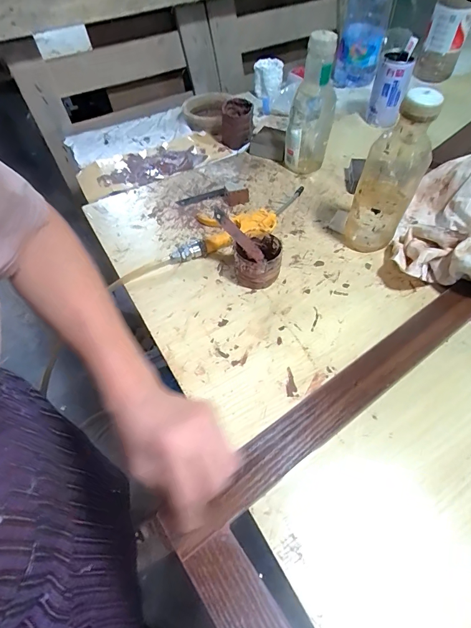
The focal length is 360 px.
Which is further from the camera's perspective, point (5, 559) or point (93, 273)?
point (93, 273)

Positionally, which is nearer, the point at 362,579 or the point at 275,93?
the point at 362,579

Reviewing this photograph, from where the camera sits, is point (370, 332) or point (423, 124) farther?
point (370, 332)

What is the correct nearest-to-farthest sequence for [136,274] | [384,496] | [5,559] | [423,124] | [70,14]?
[5,559] < [384,496] < [423,124] < [136,274] < [70,14]

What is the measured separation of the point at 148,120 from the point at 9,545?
2.733 ft

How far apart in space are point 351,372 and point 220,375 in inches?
5.95

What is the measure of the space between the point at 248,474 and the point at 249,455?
0.70 inches

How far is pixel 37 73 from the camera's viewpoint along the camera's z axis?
93.6cm

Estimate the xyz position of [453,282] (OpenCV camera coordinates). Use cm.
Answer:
(28.9, -4.2, 47.9)

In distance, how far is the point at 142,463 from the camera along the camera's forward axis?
0.287 m

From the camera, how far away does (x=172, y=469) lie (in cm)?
27.9

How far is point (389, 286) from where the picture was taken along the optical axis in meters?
0.509

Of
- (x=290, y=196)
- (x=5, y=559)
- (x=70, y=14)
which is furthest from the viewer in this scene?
(x=70, y=14)

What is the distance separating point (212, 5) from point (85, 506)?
129.4cm

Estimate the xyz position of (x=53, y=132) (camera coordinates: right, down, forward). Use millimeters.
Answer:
(-510, -508, 1012)

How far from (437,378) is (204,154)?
1.921ft

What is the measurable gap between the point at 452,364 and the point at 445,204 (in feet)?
0.916

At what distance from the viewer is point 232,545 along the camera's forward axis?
30.7cm

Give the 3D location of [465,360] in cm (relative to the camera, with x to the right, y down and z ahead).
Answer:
(26.9, 5.4, 42.2)

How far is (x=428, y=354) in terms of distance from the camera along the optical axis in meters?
0.421

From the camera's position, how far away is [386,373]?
0.401 m

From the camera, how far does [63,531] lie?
37.4cm

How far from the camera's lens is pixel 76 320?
338mm
